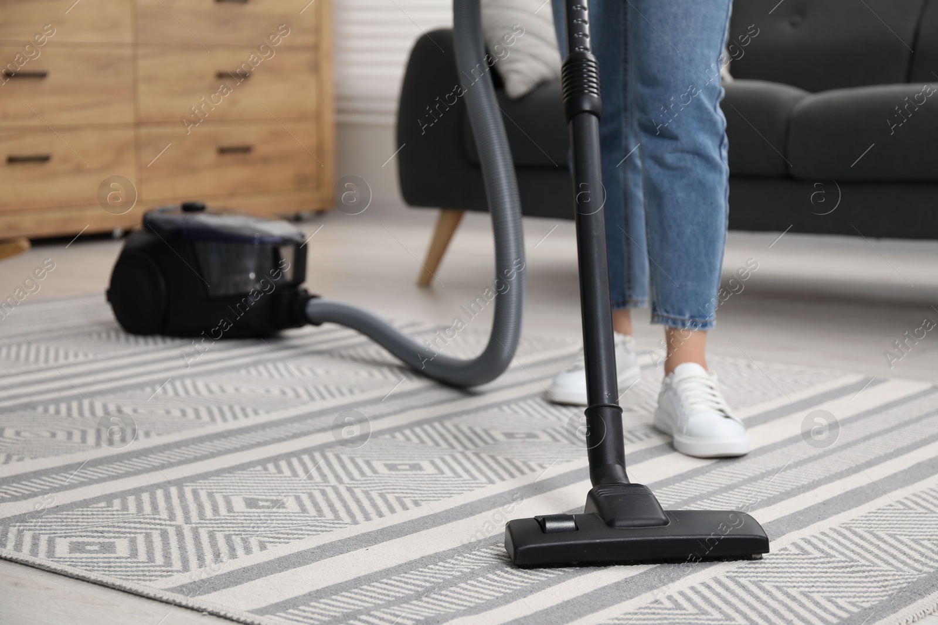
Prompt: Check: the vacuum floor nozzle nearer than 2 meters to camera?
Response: yes

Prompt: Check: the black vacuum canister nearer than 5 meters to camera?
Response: yes

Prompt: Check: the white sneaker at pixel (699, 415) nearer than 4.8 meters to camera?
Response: yes

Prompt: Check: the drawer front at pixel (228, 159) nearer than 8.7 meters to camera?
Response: yes

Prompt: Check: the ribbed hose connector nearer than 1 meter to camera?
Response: no

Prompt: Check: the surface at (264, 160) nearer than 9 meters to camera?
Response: yes

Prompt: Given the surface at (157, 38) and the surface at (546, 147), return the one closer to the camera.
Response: the surface at (546, 147)

